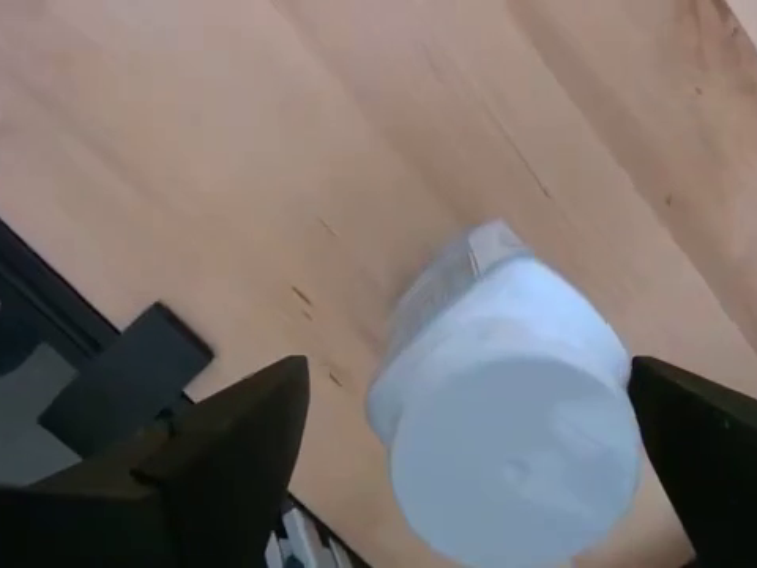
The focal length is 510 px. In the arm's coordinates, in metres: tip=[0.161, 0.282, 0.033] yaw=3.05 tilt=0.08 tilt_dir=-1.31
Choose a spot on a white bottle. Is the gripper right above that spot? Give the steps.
White bottle: pixel (502, 412)
Going straight down, the gripper lands at: (476, 374)
Error right in the image ≈ 0.002 m
Error up in the image ≈ 0.007 m, after correcting for the viewing angle (in raw pixels, the point is below the landing spot)
Image right, in the arm's axes = (cos(yaw), sin(yaw)) = (cos(3.05), sin(3.05)) = (-0.996, 0.091)
Image up, in the arm's axes = (-sin(yaw), cos(yaw)) = (-0.091, -0.996)
Move = error right × image right + error up × image up = 0.002 × (-0.996, 0.091) + 0.007 × (-0.091, -0.996) = (-0.003, -0.007) m
Goal = tip + move = (0.161, 0.282) + (-0.003, -0.007) = (0.158, 0.275) m
Length of the move = √((-0.003)² + (-0.007)²) = 0.008 m
Lined up (within 0.02 m)? 0.008 < 0.02, so yes
